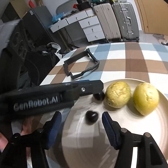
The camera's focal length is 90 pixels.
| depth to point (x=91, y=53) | 12 inches |
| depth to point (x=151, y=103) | 4 inches |
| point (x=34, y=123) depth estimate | 8 inches |
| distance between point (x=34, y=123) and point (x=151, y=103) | 12 inches |
